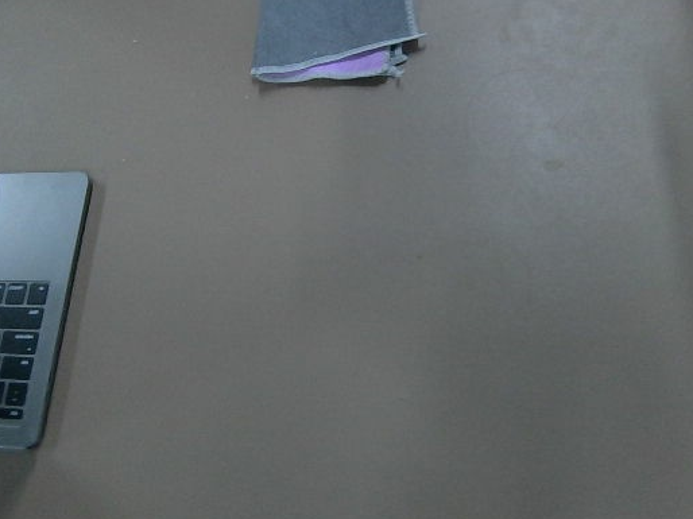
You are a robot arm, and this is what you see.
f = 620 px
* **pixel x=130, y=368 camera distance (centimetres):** 46
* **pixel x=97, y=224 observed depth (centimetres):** 50
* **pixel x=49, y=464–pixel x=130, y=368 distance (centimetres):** 9
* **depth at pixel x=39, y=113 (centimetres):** 54
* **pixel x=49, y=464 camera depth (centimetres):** 45
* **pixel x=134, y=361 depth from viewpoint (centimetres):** 46
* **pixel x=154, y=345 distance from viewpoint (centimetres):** 46
